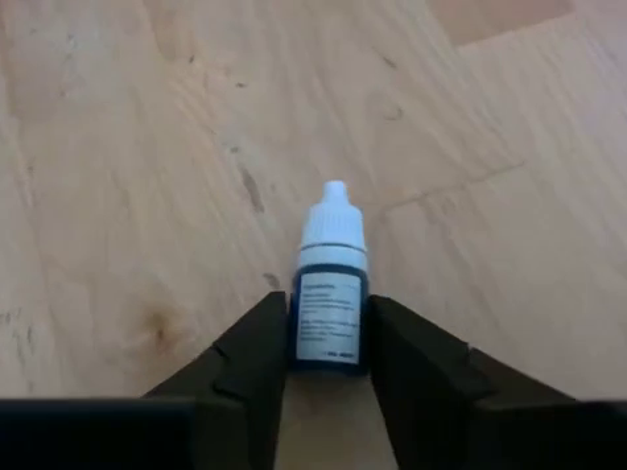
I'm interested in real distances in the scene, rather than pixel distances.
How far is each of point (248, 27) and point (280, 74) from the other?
0.062ft

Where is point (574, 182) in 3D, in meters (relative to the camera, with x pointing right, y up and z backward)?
(0.070, 0.014, -0.120)

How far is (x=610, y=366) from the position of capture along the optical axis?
0.11 meters

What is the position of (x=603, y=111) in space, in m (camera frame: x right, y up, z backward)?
(0.083, 0.035, -0.128)

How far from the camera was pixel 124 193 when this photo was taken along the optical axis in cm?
10.6

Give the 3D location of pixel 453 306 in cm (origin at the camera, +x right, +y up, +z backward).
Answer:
(3.4, -1.7, -10.6)

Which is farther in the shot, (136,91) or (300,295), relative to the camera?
(136,91)

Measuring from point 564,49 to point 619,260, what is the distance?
2.56 inches

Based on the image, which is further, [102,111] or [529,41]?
[529,41]

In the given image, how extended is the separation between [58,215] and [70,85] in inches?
1.52

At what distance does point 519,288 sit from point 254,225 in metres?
0.07

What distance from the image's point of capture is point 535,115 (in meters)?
0.12

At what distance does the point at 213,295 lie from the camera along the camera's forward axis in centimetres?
10.1

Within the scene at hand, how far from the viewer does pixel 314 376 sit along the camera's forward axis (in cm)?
9.6

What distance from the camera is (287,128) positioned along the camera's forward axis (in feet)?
0.38

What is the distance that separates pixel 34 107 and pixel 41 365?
0.225 ft

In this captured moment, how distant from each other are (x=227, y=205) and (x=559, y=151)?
92mm

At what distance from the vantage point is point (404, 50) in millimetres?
128

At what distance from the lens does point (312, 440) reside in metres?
0.09

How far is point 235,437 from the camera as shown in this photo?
5.1cm

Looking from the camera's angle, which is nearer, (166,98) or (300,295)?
(300,295)
